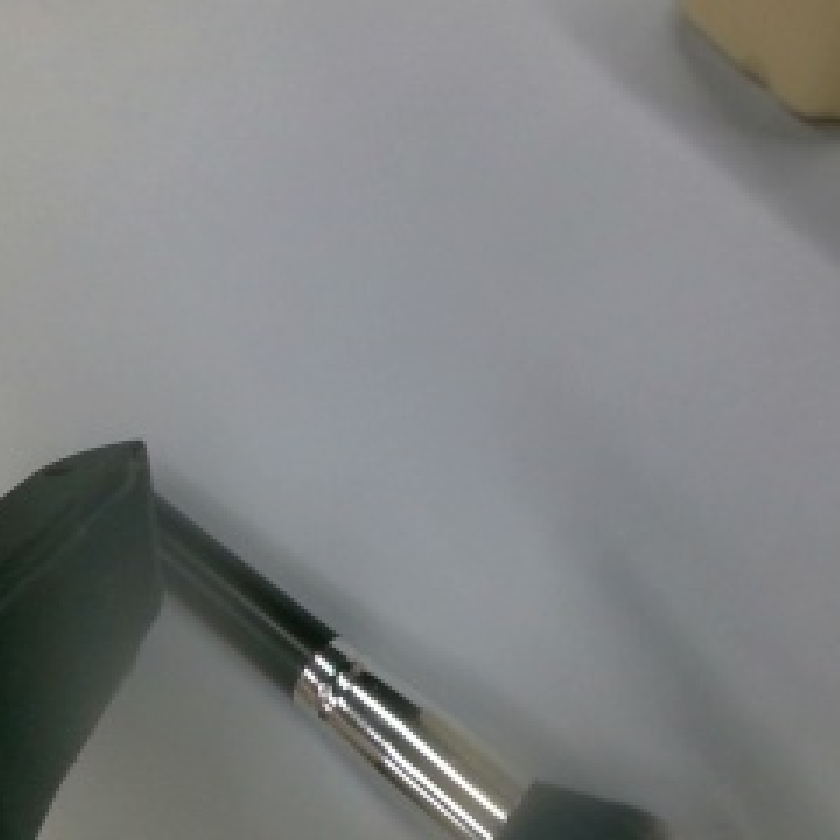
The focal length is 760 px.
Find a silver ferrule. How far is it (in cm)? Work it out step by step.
Pixel: (411, 743)
Opposite edges: (383, 775), (432, 711)
Span in the image = √((432 − 383)² + (775 − 711)²) = 81 px
True span ≈ 1.6 cm
Depth = focal length × true span ÷ span in the image = 760 × 1.6 ÷ 81 = 15.0 cm
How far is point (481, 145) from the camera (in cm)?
23.0
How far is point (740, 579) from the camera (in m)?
0.168
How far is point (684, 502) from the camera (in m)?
0.177
